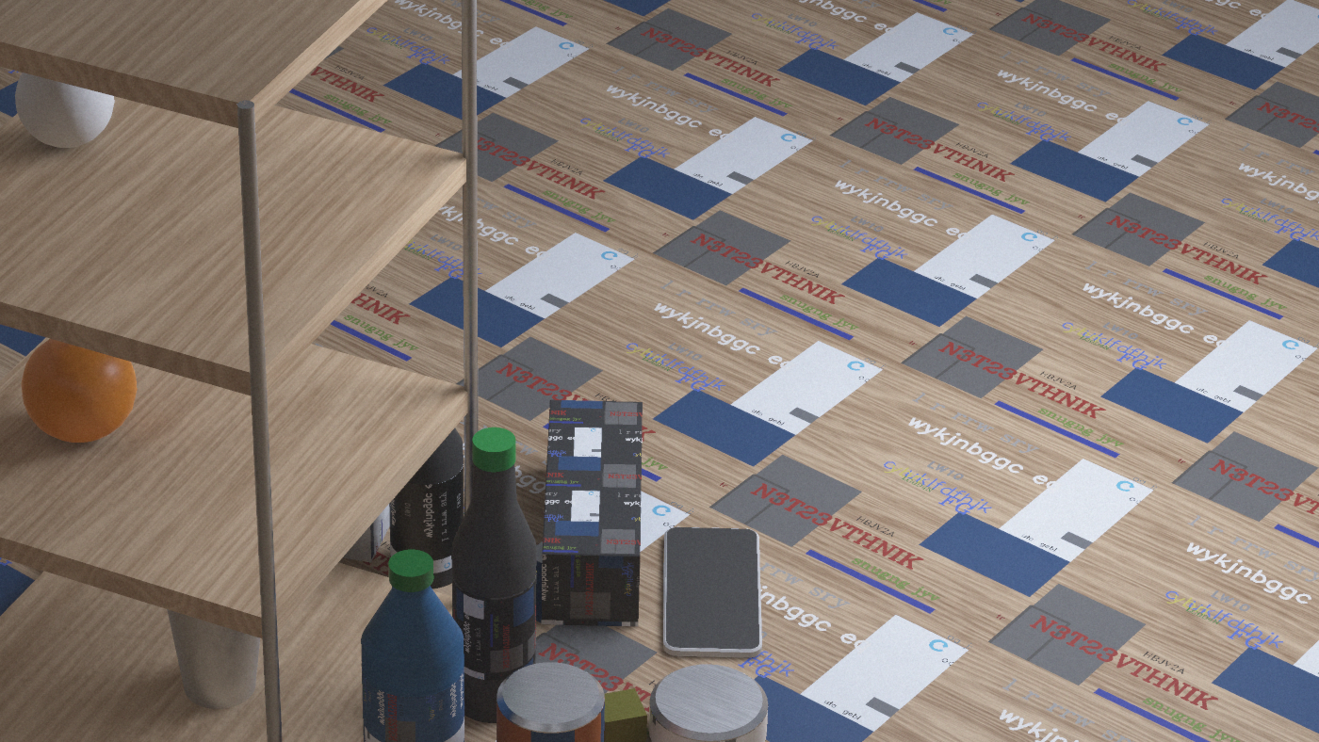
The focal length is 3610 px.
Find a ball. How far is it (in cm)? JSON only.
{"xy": [61, 111], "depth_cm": 243.2}
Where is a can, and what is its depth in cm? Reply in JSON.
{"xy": [708, 706], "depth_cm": 258.0}
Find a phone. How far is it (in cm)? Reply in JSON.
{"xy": [711, 592], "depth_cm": 273.3}
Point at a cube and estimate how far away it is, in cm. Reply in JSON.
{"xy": [625, 717], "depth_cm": 257.4}
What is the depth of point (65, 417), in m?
2.482
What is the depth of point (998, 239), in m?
3.173
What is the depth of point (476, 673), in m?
2.590
